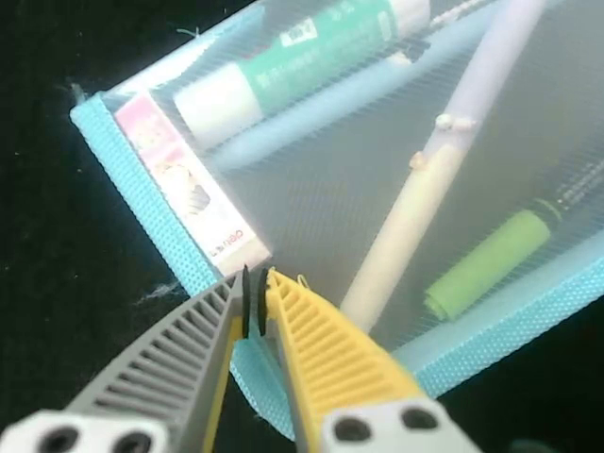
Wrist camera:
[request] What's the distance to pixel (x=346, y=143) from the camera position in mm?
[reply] The camera is 160 millimetres from pixel (x=346, y=143).
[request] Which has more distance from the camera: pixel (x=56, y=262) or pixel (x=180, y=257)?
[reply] That would be pixel (x=56, y=262).
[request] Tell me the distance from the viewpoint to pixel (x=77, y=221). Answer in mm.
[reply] I'd estimate 171 millimetres.
